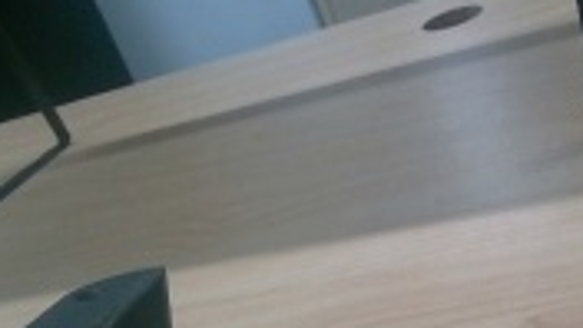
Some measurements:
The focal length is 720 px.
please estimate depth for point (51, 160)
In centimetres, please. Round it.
62 cm
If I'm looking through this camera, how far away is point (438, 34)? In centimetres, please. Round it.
53 cm
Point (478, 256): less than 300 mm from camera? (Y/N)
Y
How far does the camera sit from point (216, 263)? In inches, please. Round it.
13 in
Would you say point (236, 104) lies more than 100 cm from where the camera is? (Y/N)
N
